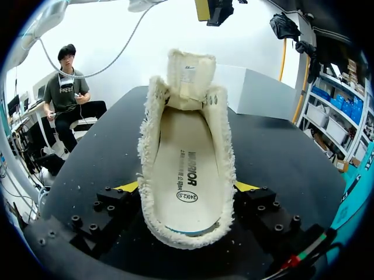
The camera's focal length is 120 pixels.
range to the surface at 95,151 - 0.158 m
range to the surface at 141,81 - 1.216 m
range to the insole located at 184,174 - 0.110 m
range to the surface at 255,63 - 1.045 m
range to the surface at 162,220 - 0.066 m
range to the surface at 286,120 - 0.387 m
